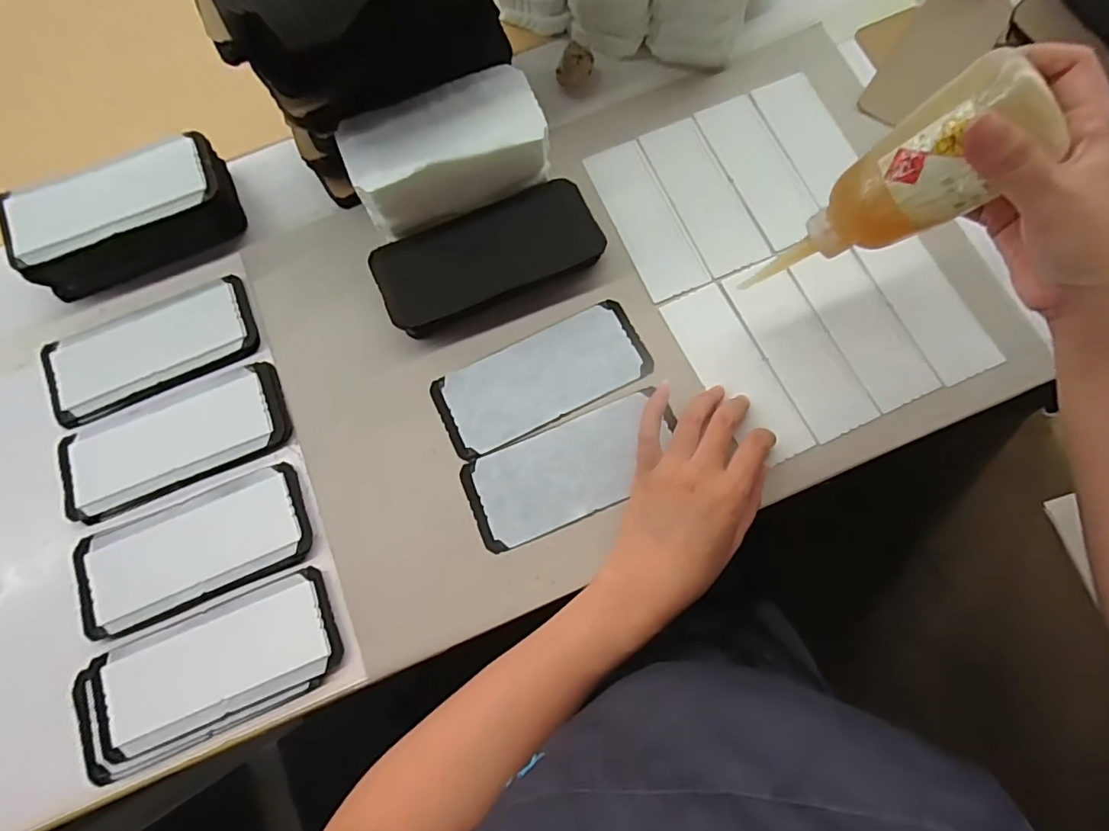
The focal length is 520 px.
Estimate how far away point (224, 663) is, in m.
0.348
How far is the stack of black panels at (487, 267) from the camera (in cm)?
42.1
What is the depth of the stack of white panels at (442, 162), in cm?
41.3
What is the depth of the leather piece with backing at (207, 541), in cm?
37.7
